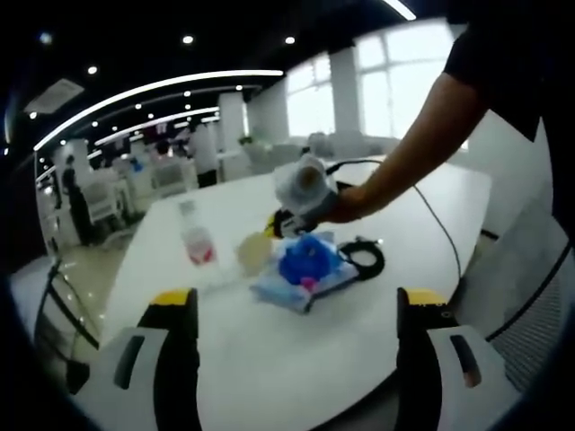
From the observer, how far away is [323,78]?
3153mm

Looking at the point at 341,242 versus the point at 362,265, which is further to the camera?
the point at 341,242

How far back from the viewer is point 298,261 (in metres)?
0.35

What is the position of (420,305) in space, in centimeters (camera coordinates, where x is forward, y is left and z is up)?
(7.7, -6.7, -5.1)

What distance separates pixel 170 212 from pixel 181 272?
0.49 m

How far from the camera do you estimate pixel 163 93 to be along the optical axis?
3.45 metres

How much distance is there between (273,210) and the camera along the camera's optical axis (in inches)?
26.27

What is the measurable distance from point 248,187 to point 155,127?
275.7 cm

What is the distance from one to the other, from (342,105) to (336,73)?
68.6 cm

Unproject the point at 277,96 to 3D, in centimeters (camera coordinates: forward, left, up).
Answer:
(468.8, 52.9, 322.1)

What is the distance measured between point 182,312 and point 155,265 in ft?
1.47

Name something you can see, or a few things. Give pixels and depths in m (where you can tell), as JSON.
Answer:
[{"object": "black cable coil", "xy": [364, 256]}, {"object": "desk", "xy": [297, 359], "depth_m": 0.194}]

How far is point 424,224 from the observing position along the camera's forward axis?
48.3cm

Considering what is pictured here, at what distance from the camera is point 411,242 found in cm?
41.1

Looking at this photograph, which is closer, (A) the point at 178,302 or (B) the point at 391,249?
(A) the point at 178,302

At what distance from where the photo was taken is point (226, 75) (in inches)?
159.80

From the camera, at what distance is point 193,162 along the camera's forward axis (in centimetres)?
245.2
